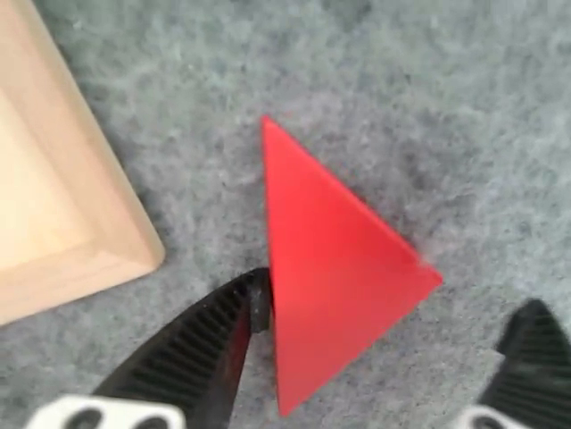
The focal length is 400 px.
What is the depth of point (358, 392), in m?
0.143
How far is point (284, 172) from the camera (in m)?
0.097
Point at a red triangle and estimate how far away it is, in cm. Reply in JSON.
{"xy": [348, 277], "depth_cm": 11.0}
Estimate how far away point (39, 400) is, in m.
0.126
